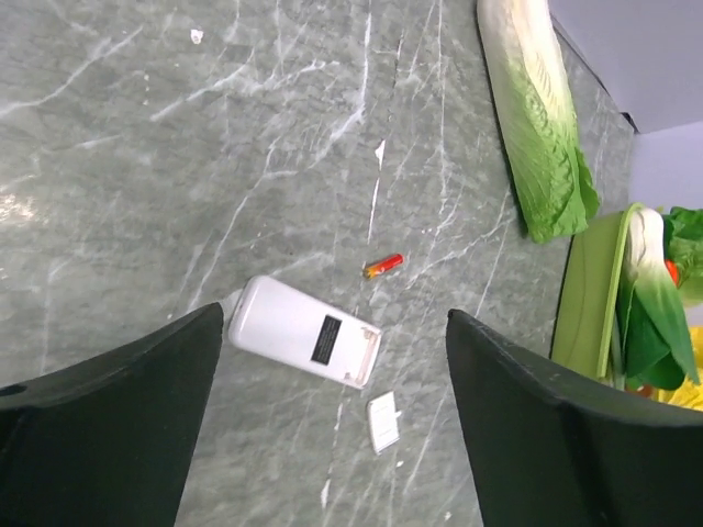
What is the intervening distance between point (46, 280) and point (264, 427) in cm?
17.6

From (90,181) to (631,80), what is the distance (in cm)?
80.7

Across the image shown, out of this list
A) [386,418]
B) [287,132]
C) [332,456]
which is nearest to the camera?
[287,132]

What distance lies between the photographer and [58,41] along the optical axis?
24.1 cm

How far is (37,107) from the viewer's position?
0.235m

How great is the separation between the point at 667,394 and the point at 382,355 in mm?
427

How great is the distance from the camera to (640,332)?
1.642ft

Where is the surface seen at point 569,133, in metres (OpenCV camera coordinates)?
(0.242, -0.147, 0.471)

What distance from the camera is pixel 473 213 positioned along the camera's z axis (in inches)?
19.10

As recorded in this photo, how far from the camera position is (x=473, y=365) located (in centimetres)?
11.6

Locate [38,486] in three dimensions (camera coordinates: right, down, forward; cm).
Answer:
(-4.8, 3.4, 6.6)

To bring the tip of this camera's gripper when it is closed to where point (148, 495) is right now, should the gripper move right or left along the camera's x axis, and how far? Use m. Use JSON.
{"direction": "left", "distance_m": 0.040}

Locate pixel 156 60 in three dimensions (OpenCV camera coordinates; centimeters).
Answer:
(-12.4, -13.2, 27.3)

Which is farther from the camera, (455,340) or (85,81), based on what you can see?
(85,81)

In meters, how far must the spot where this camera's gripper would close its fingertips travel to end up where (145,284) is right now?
0.173

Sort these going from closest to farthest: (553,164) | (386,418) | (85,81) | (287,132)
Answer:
(85,81), (287,132), (386,418), (553,164)

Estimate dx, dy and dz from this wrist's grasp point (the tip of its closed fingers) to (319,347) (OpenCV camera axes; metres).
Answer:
(-0.018, 0.045, 0.182)

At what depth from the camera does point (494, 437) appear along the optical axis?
0.099 metres

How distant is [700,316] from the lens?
2.281 ft

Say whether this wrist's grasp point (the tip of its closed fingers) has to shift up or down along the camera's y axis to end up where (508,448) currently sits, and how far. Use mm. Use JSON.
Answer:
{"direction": "down", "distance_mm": 21}

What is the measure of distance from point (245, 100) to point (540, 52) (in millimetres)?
327

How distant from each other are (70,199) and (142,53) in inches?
4.05

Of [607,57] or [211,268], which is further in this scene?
[607,57]

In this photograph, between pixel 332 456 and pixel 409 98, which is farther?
pixel 409 98

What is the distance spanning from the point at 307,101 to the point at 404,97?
0.116 meters

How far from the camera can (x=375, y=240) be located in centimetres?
39.1

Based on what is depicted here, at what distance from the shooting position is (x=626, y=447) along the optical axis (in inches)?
2.06
